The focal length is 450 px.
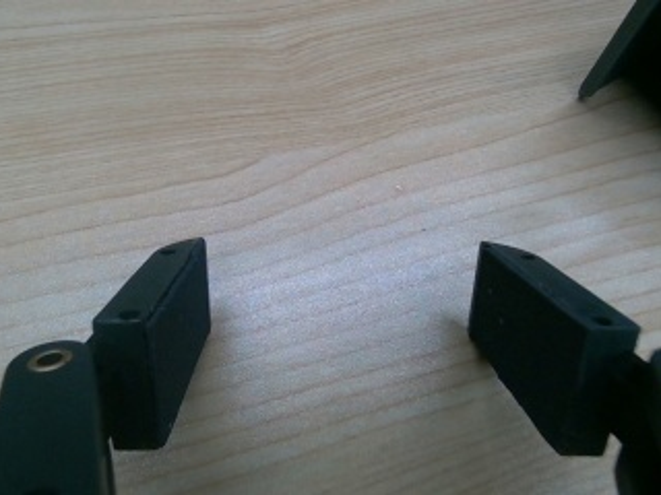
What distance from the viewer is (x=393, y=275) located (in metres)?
0.122

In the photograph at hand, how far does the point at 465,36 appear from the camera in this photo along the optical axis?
0.170 metres

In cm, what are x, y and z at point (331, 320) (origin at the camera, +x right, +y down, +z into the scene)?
(0.0, 1.9, 11.4)

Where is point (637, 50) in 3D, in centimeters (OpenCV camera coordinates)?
(9.7, -6.3, 14.9)

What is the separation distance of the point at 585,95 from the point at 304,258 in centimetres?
11.3

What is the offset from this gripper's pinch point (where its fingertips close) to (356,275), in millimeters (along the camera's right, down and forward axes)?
(6, 0, 7)

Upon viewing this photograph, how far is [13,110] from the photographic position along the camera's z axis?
0.453 ft

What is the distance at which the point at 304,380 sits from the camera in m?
0.107

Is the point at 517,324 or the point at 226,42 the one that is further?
the point at 226,42

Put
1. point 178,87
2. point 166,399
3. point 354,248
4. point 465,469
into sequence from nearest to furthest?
1. point 166,399
2. point 465,469
3. point 354,248
4. point 178,87

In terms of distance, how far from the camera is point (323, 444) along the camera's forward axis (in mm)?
100

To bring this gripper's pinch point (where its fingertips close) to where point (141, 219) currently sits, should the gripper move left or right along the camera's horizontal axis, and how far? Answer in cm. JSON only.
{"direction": "left", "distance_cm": 5.5}

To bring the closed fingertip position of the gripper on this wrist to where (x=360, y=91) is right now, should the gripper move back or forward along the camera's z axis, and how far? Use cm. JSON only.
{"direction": "forward", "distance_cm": 3.9}

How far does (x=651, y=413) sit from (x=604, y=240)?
8.4 centimetres

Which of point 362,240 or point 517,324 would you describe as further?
point 362,240

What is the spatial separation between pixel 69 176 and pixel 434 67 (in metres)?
0.127

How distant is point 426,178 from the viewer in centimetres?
13.8

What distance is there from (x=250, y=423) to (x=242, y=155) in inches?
3.06

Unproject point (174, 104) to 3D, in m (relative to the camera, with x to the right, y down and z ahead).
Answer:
(-0.052, -0.047, 0.144)

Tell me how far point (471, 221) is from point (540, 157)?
0.035m

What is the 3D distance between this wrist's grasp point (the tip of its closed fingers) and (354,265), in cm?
1.0

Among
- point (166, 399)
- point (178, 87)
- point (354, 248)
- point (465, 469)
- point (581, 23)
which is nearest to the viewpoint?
point (166, 399)

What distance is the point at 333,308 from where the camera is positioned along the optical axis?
116 mm

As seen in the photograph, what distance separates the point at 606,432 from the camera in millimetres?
71

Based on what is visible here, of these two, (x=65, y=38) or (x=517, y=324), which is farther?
(x=65, y=38)

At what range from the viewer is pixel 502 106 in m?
0.154
